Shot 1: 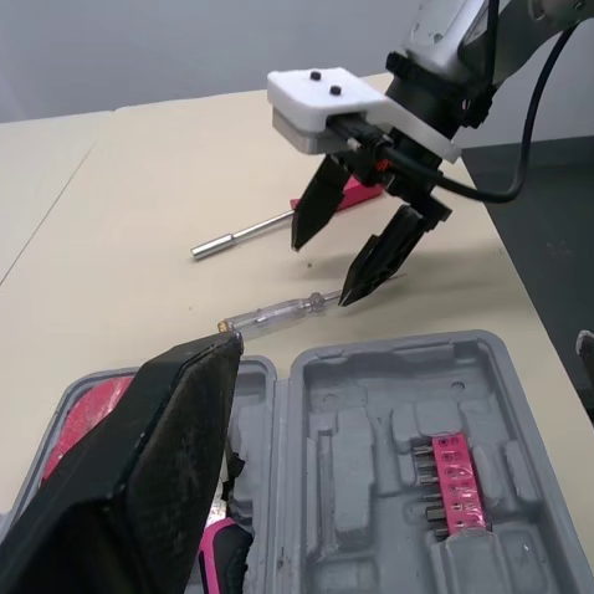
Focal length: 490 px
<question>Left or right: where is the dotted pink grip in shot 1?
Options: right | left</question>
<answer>right</answer>
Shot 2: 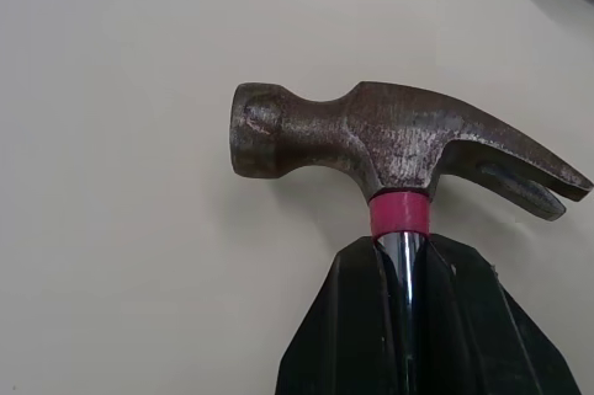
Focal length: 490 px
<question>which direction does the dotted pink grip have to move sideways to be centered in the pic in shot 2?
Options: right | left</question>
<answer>left</answer>
